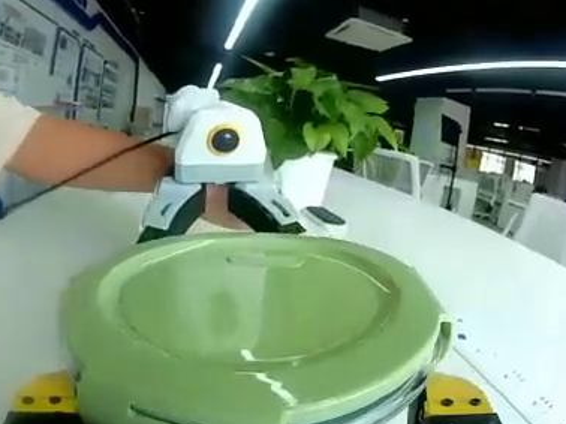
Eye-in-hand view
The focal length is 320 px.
distance from the potted plant @ [316, 128] to the spot at [343, 60] is roughly five hundred twenty-seven centimetres
Between the potted plant @ [316, 128] and the spot at [42, 54], the greater distance from the camera belongs to the spot at [42, 54].
The camera is separated from the spot at [259, 153] by twenty-seven centimetres.
Along the camera's viewing axis, the spot at [327, 214] is sixty-three centimetres out.
A string stretched from the spot at [318, 47] to the spot at [327, 214] would measure five hundred one centimetres.
Out of the spot at [343, 60] and the spot at [195, 99], closest to the camera is the spot at [195, 99].
The distance from the camera to the spot at [318, 47] is four hundred seventy-eight centimetres.
